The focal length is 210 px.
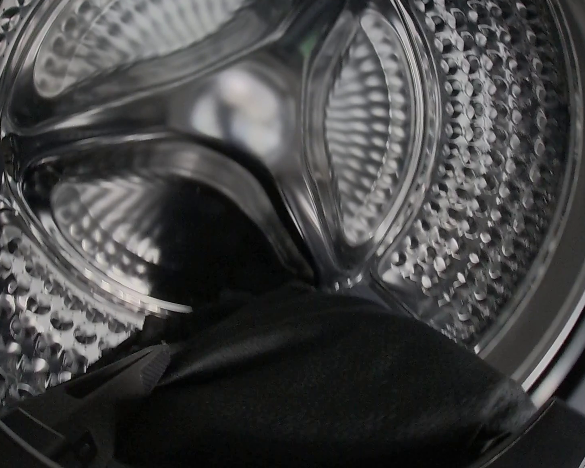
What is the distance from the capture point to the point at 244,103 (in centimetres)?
14.6

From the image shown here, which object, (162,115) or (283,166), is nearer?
(162,115)

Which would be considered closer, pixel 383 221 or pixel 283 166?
pixel 283 166

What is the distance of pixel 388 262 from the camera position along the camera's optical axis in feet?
0.923

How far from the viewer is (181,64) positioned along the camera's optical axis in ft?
0.381

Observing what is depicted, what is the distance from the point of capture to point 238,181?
171 millimetres

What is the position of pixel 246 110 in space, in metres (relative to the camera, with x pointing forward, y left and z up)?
(0.149, 0.034, 0.098)

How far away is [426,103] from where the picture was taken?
8.44 inches

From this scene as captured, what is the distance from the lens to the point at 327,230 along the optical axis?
0.773 feet

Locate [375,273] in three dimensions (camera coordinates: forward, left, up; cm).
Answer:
(29.4, -12.0, -5.5)

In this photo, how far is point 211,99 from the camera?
13.6 centimetres

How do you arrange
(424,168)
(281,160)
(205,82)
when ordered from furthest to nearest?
(424,168) > (281,160) > (205,82)

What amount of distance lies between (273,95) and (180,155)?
89mm

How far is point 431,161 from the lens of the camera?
23.7 centimetres

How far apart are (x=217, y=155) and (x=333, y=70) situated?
5.02 inches

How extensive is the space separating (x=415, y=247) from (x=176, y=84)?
12.01 inches

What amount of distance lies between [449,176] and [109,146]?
353mm

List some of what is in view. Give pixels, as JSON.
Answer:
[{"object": "drum", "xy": [487, 135]}]
